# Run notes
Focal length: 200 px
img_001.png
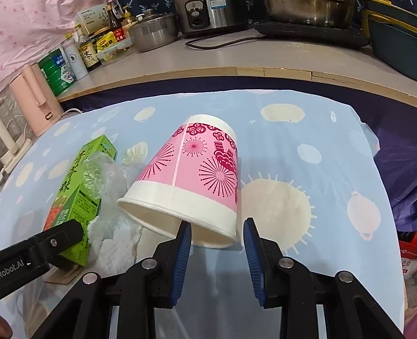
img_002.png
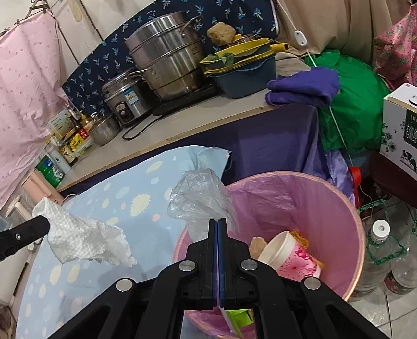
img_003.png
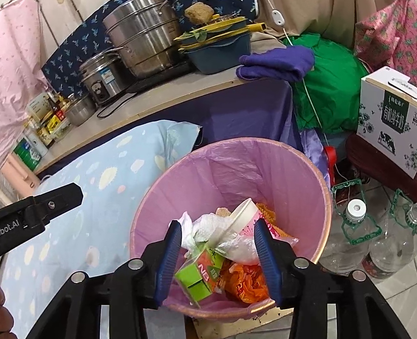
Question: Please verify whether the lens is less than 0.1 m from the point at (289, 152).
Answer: No.

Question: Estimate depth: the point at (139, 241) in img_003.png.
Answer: 0.241 m or so.

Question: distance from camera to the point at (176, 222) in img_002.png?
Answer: I'd estimate 0.357 m.

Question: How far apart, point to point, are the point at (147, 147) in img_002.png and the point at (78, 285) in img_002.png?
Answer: Close to 0.442 m.

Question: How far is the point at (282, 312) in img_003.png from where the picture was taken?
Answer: About 0.303 m from the camera.

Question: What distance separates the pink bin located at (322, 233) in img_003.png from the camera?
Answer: The pink bin located at (322, 233) in img_003.png sits about 0.155 m away.

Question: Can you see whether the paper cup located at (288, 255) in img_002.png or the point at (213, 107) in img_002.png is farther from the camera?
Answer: That's the point at (213, 107) in img_002.png.

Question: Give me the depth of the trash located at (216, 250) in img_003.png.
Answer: About 0.251 m.

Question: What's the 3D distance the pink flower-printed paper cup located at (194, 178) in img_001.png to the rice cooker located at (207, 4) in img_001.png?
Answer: Approximately 0.608 m.

